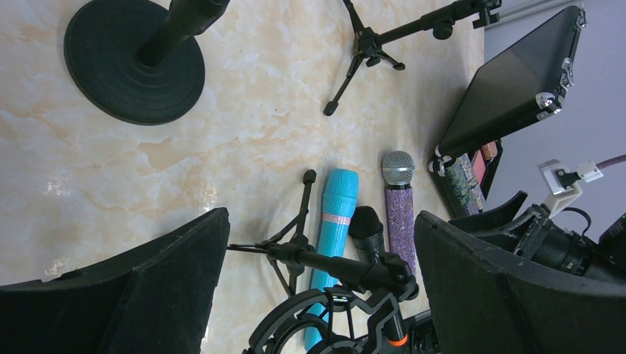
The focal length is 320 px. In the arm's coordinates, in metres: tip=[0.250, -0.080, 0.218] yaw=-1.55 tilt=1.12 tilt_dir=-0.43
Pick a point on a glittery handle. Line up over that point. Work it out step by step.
Glittery handle: at (399, 197)
Going straight down, the gripper lands at: (171, 209)
Gap right in the image ≈ 0.332 m
Gap up in the image ≈ 0.016 m
Image right, in the arm's axes = (cos(yaw), sin(yaw)) = (cos(-1.55), sin(-1.55)) = (0.021, -1.000)
Image up, in the arm's axes = (-sin(yaw), cos(yaw)) = (1.000, 0.021)
Move = gap right × image right + gap up × image up = 0.332 × (0.021, -1.000) + 0.016 × (1.000, 0.021) = (0.023, -0.332) m
New position = tip + move = (0.250, -0.080) + (0.023, -0.332) = (0.273, -0.412) m
Length of the move = √(0.023² + (-0.332)²) = 0.333 m
Lined up before moving (within 0.02 m)? 0.333 ≥ 0.02, so no
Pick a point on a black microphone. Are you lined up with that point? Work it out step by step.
Black microphone: at (366, 225)
Going straight down, the gripper lands at: (171, 209)
Gap right in the image ≈ 0.245 m
Gap up in the image ≈ -0.023 m
Image right, in the arm's axes = (cos(yaw), sin(yaw)) = (cos(-1.55), sin(-1.55)) = (0.021, -1.000)
Image up, in the arm's axes = (-sin(yaw), cos(yaw)) = (1.000, 0.021)
Move = gap right × image right + gap up × image up = 0.245 × (0.021, -1.000) + (-0.023) × (1.000, 0.021) = (-0.018, -0.245) m
New position = tip + move = (0.250, -0.080) + (-0.018, -0.245) = (0.232, -0.325) m
Length of the move = √((-0.018)² + (-0.245)²) = 0.246 m
Lined up (within 0.02 m)? 0.246 ≥ 0.02, so no
